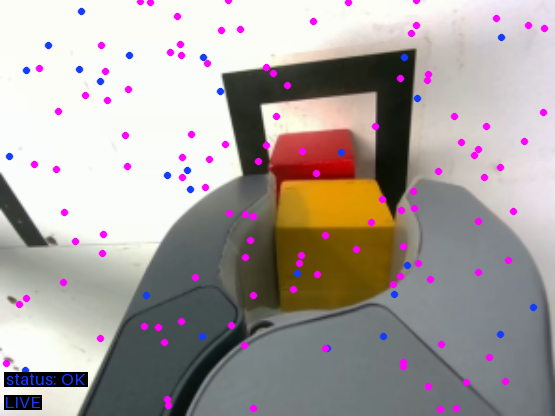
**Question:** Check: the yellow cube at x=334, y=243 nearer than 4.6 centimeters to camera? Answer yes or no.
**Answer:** no

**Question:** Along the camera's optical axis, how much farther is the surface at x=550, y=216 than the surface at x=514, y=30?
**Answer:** That's about 4.9 centimeters.

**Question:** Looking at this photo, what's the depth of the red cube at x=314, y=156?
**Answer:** The depth is 16.2 centimeters.

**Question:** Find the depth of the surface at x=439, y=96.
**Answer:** About 17.2 centimeters.

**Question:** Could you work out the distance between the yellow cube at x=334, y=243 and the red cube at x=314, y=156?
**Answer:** About 6.2 centimeters apart.

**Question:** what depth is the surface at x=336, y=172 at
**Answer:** It's about 15.8 centimeters away.

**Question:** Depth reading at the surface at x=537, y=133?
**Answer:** 17.6 centimeters from the camera.

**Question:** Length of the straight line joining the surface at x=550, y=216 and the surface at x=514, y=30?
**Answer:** Roughly 11.4 centimeters in a straight line.

